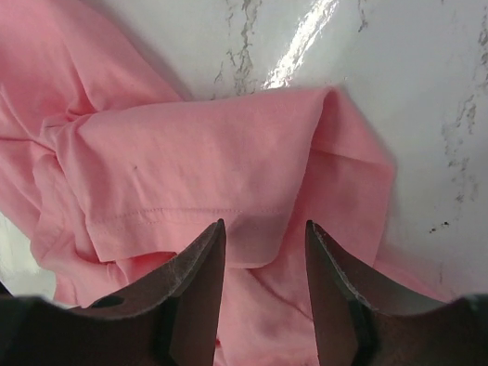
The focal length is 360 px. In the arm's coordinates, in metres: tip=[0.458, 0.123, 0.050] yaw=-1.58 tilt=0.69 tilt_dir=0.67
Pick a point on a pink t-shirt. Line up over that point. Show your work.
Pink t-shirt: at (207, 173)
Going straight down, the gripper lands at: (272, 225)
Offset right in the picture: about -0.032 m
Offset up in the picture: about 0.019 m
Picture right, in the arm's axes = (cos(yaw), sin(yaw)) = (cos(-1.58), sin(-1.58)) = (-0.009, -1.000)
Picture up, in the arm's axes = (-sin(yaw), cos(yaw)) = (1.000, -0.009)
Move = offset right * picture right + offset up * picture up = -0.032 * (-0.009, -1.000) + 0.019 * (1.000, -0.009) = (0.019, 0.032) m
New position = tip + move = (0.458, 0.123) + (0.019, 0.032) = (0.477, 0.155) m
Distance to move = sqrt(0.019^2 + 0.032^2) = 0.037 m
Lined up already (within 0.02 m)? 0.037 >= 0.02, so no
